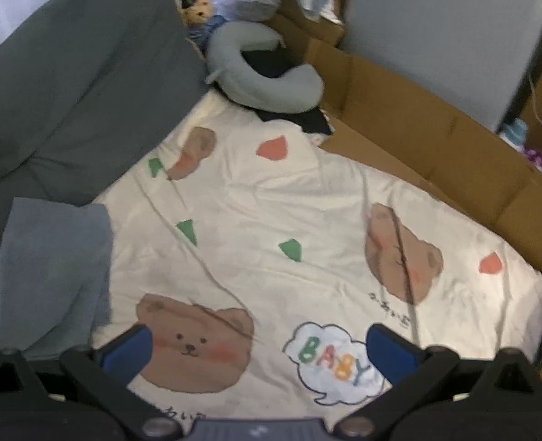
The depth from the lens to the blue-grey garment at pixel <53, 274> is 18.5 in.
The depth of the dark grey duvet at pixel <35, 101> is 19.2 in.
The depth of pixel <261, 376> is 19.9 in.
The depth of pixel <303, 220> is 26.8 in.
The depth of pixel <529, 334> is 21.2 in.
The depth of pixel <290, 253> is 25.2 in.
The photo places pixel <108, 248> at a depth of 24.2 in.
